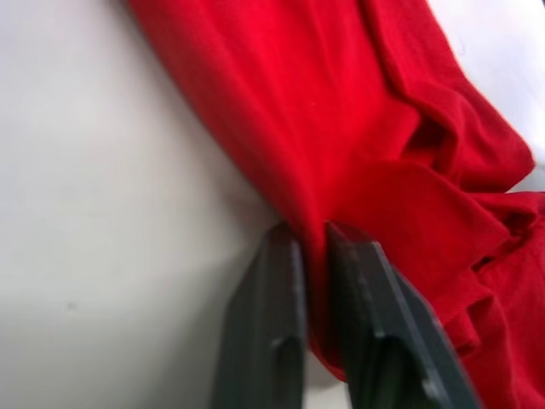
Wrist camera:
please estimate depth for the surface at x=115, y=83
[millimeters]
79

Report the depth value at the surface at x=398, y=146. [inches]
4.6

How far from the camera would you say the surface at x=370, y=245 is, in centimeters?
7.2

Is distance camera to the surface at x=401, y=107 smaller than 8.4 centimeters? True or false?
False

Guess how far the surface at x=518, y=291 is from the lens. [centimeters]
13.6

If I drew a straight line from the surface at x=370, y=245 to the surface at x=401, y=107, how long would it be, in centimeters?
7.6

